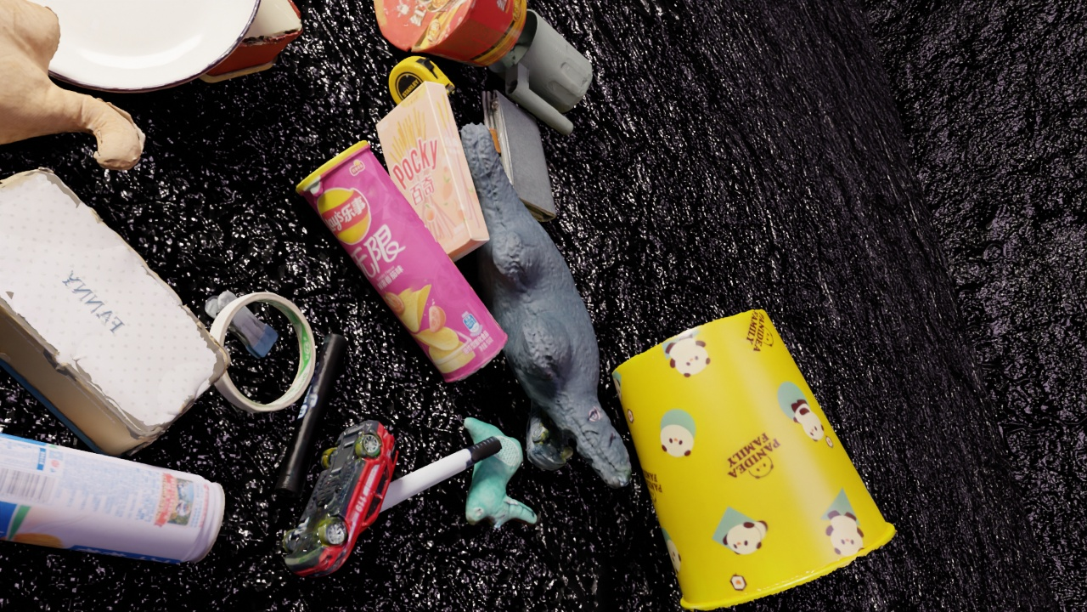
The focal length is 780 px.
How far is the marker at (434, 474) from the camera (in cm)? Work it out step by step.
Opposite edges: (384, 498), (499, 439)
Real size across the view ~ 10.5 cm
Size in pixels = sqrt((499 - 384)**2 + (498 - 439)**2) = 129 px
Depth = focal length * real size / size in pixels = 780 * 10.5 / 129 = 63.5 cm
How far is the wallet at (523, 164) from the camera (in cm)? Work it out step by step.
Opposite edges: (494, 89), (550, 219)
Real size across the view ~ 15.8 cm
Size in pixels = sqrt((550 - 494)**2 + (219 - 89)**2) = 142 px
Depth = focal length * real size / size in pixels = 780 * 15.8 / 142 = 86.8 cm
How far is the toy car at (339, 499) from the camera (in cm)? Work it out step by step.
Opposite edges: (380, 422), (302, 576)
Real size across the view ~ 12.4 cm
Size in pixels = sqrt((380 - 302)**2 + (576 - 422)**2) = 173 px
Depth = focal length * real size / size in pixels = 780 * 12.4 / 173 = 55.9 cm
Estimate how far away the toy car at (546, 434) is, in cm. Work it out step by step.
Opposite edges: (530, 413), (571, 457)
Real size across the view ~ 5.9 cm
Size in pixels = sqrt((571 - 530)**2 + (457 - 413)**2) = 60 px
Depth = focal length * real size / size in pixels = 780 * 5.9 / 60 = 76.7 cm
